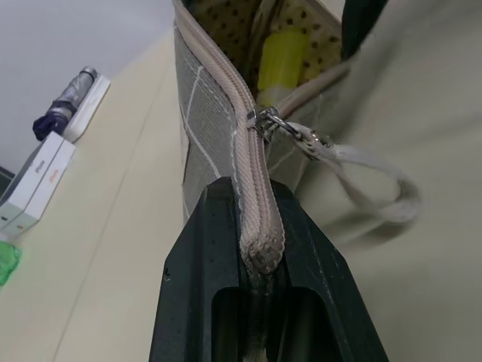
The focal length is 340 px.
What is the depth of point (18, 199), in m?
0.52
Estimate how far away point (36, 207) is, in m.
0.53
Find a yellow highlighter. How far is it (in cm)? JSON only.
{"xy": [283, 52], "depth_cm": 18.8}
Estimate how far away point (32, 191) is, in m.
0.54
